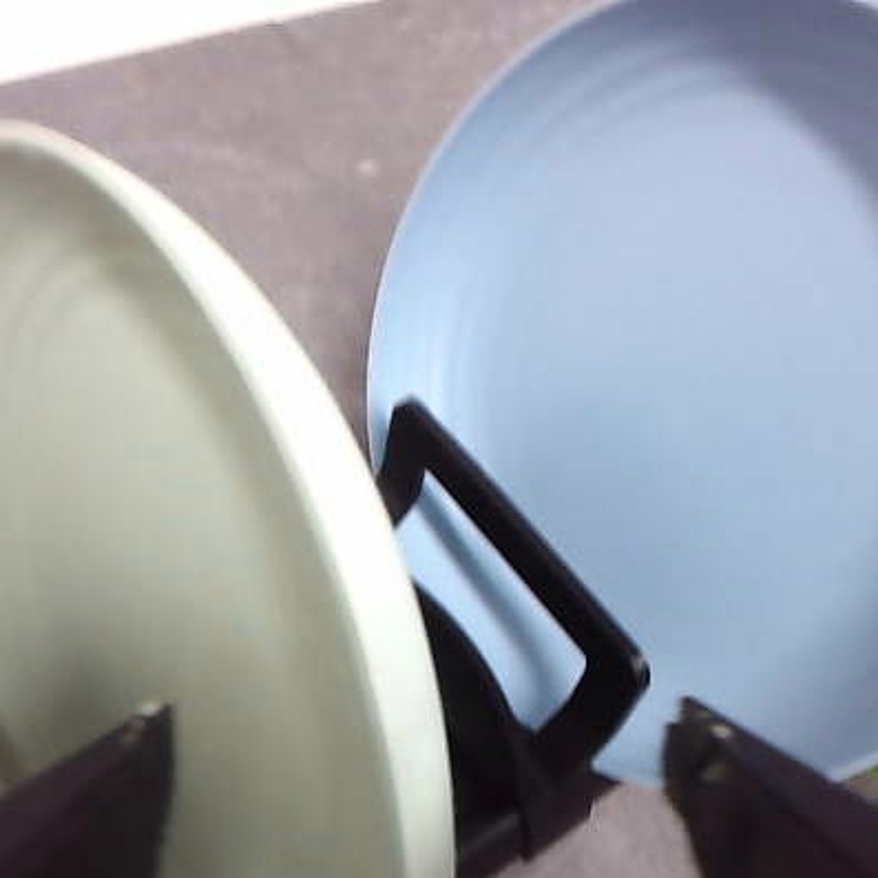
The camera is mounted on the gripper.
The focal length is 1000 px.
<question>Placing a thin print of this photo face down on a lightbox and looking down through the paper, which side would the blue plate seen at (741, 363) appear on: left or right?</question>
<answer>Left.</answer>
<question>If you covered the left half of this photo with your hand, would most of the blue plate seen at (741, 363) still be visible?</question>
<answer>Yes.</answer>
